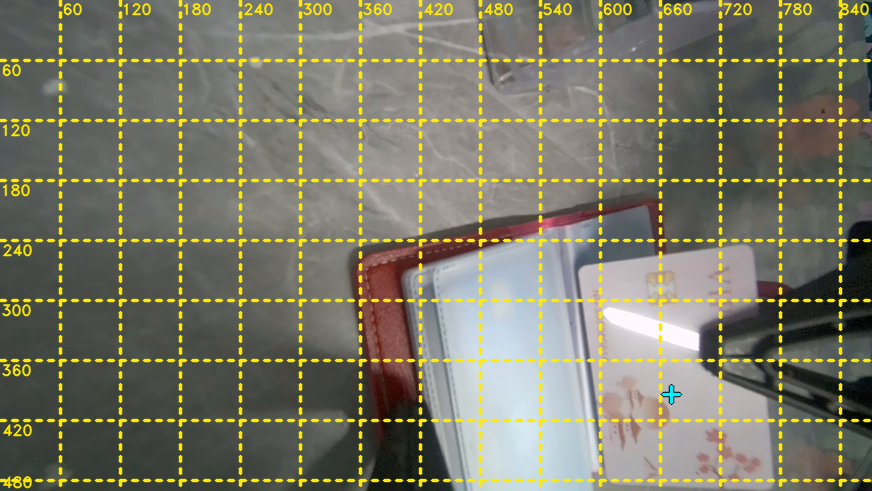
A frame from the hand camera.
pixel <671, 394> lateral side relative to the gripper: right
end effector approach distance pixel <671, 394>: 1.9 centimetres
